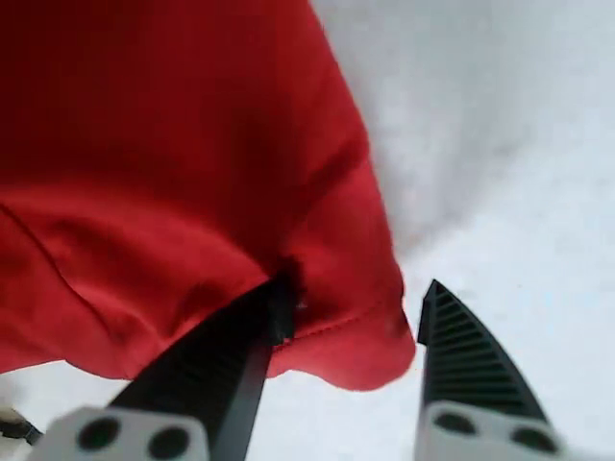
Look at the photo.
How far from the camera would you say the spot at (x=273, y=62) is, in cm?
approx. 12 cm

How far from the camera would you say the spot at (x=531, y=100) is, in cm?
approx. 12 cm

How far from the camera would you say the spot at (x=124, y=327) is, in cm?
approx. 17 cm

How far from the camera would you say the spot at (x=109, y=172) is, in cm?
approx. 14 cm

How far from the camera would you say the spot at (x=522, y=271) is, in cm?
approx. 14 cm

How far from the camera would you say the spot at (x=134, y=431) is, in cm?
approx. 7 cm

